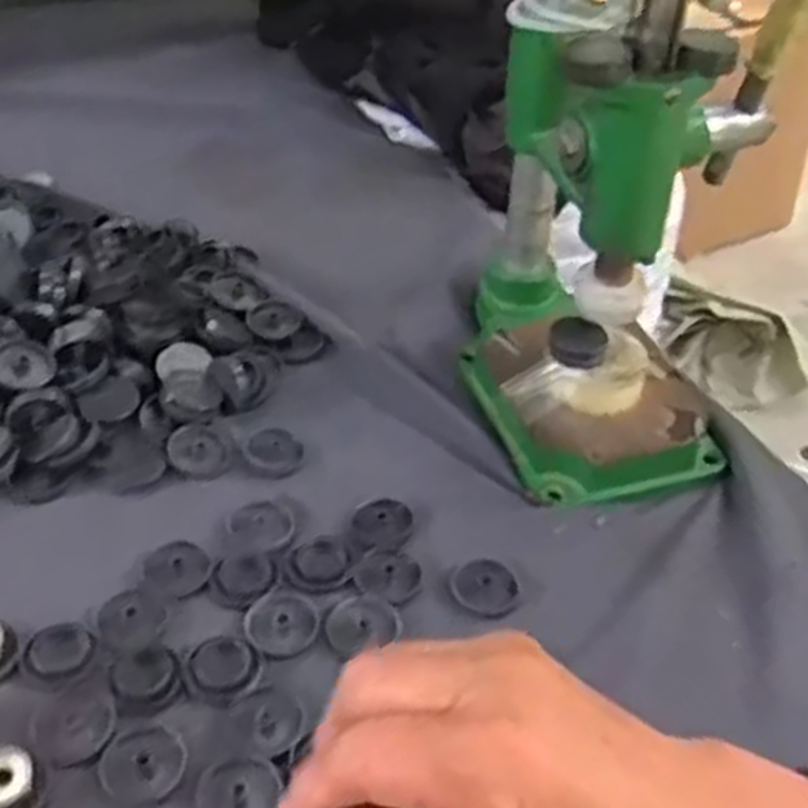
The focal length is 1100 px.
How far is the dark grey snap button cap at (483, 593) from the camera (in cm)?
52.9
